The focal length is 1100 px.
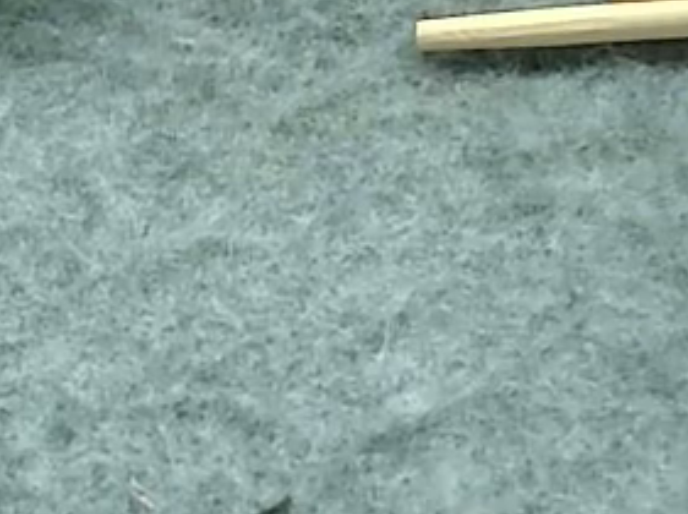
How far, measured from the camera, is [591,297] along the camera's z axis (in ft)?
0.518

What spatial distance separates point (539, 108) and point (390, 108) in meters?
0.023

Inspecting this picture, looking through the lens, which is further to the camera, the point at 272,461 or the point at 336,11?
the point at 336,11

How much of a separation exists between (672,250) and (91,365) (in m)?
0.087

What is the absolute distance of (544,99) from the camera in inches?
6.68

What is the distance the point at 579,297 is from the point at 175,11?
0.267 feet

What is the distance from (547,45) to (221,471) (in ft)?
0.264

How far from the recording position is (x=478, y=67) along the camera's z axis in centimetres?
17.3

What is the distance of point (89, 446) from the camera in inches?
6.40

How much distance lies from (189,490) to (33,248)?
4.8 cm

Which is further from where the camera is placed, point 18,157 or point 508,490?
point 18,157

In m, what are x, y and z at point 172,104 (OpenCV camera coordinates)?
(-0.027, -0.024, 0.180)

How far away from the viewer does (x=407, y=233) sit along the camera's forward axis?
0.544ft

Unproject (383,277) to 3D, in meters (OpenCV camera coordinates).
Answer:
(0.006, 0.003, 0.164)

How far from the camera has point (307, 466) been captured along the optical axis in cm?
15.6

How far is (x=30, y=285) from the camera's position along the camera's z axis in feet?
0.569

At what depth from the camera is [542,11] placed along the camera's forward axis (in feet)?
0.558

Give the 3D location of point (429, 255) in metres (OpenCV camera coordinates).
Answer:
(0.013, 0.000, 0.164)

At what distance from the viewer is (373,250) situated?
16.6 cm
